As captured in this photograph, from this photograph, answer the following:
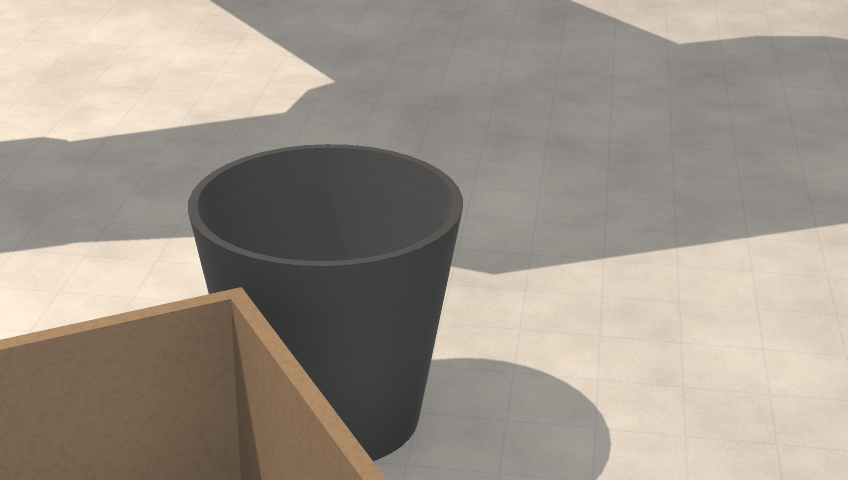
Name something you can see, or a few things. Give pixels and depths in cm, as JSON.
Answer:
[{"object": "cup", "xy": [339, 304], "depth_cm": 43.4}]

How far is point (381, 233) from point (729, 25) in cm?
43.8

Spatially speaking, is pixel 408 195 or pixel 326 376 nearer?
pixel 326 376

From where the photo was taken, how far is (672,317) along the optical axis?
0.565 metres

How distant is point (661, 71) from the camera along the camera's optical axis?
802 mm

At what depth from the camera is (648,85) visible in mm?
783

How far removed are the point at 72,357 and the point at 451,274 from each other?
216 mm

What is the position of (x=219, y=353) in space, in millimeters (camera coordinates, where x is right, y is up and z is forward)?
(-61, -34, 430)

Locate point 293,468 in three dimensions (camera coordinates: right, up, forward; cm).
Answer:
(-3.6, -6.3, 39.9)

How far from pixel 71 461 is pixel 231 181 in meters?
0.112

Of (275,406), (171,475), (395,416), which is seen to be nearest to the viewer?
(275,406)

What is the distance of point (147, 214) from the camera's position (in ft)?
2.091

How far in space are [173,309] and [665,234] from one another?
276 mm

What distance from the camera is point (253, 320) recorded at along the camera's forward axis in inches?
16.26

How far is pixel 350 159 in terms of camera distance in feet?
1.642

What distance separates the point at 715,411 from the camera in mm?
508

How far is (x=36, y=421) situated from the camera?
0.412 m

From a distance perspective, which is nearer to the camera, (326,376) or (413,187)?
(326,376)
